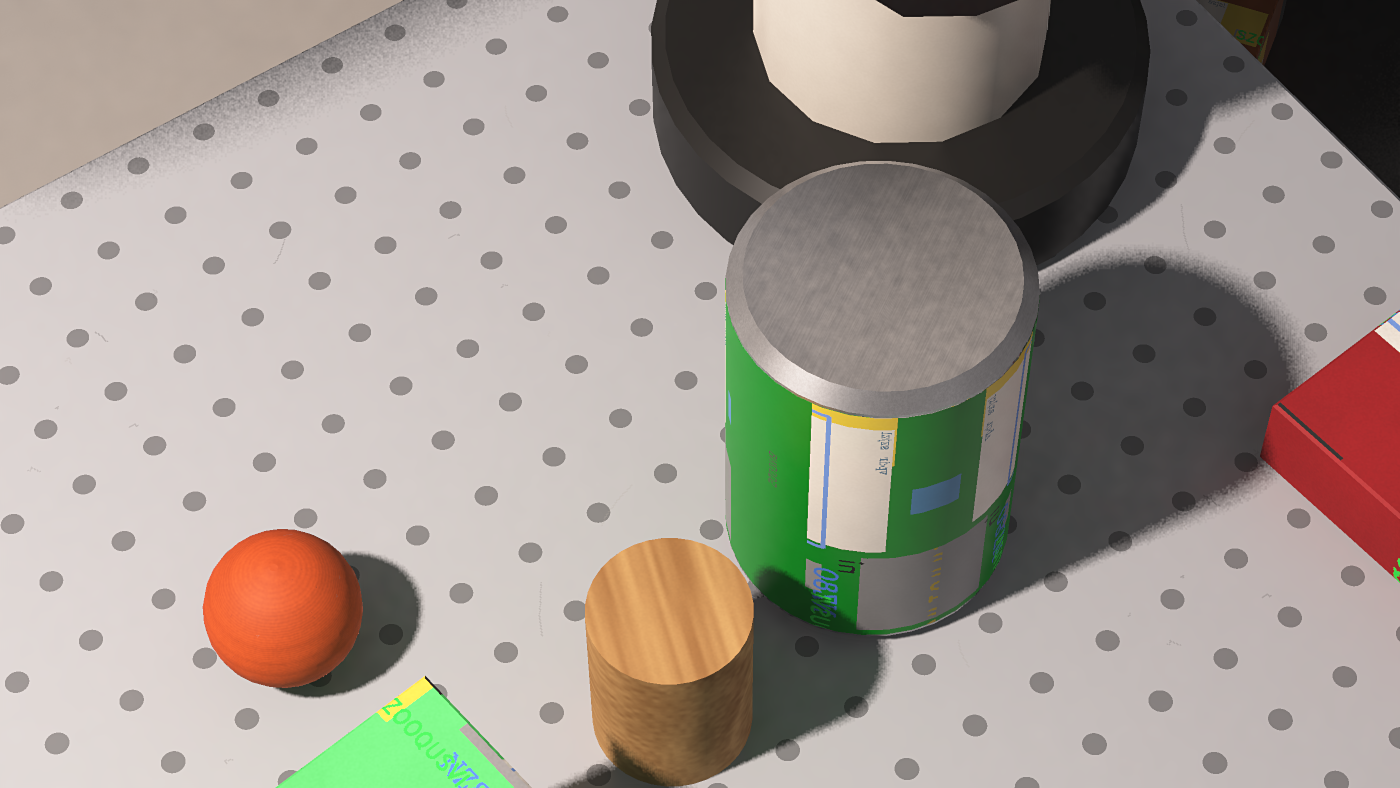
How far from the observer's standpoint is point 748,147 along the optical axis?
0.871 m

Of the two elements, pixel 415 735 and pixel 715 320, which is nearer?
pixel 415 735

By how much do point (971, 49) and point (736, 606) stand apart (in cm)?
17.1

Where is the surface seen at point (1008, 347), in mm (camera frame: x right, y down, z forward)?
(71, -11, 745)

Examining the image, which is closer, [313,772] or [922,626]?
[313,772]

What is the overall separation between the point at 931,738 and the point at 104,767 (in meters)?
0.207

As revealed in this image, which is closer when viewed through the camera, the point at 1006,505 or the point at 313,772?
the point at 313,772

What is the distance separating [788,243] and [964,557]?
0.099 meters

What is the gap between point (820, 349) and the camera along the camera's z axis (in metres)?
0.743

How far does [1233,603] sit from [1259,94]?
17.0 cm

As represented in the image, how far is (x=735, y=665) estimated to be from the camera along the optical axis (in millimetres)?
768

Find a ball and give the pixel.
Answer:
(282, 608)

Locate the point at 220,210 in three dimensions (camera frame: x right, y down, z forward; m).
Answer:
(-0.135, -0.052, 0.905)

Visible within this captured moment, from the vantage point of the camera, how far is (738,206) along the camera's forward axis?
2.871ft

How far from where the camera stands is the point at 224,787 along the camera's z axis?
804mm

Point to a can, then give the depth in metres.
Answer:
[875,394], 0.737 metres

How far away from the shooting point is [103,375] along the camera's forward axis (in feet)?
2.867

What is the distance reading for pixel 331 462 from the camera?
2.814 feet

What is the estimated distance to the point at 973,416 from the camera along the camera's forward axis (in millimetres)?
749
